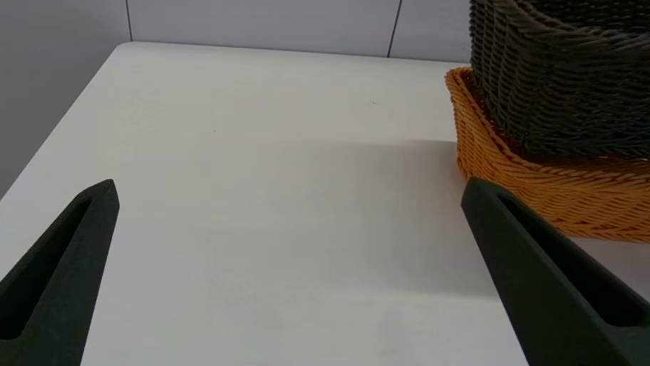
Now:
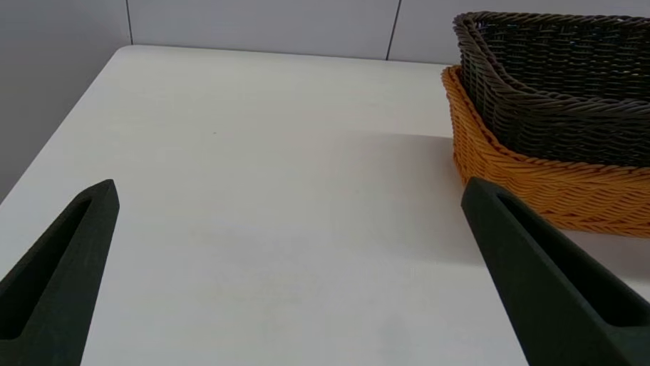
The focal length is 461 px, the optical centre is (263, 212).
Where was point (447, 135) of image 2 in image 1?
[452, 139]
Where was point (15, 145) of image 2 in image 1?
[14, 142]
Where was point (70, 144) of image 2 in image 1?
[70, 142]
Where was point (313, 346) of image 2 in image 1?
[314, 347]
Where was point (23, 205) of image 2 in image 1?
[22, 204]
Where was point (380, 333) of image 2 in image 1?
[381, 334]
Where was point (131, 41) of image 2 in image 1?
[130, 37]
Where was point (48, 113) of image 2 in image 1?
[47, 110]
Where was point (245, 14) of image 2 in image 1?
[246, 12]
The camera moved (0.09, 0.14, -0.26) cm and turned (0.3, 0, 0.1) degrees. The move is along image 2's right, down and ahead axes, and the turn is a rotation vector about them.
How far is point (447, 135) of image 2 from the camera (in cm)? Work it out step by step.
Match in image 1: (452, 139)
Lens distortion: small
Without the rotation = (452, 139) rotated by (-0.3, 0, -0.1) degrees = (452, 141)
Shift in y = 141 − 135 = 6 px, too small to triangulate
Estimated depth ≈ 55.5 cm
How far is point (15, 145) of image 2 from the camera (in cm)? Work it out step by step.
Match in image 1: (14, 142)
Lens distortion: small
Without the rotation = (14, 142) rotated by (-0.3, 0, -0.1) degrees = (14, 145)
Shift in x = 14 − 15 = -1 px, too small to triangulate
Estimated depth ≈ 83.5 cm
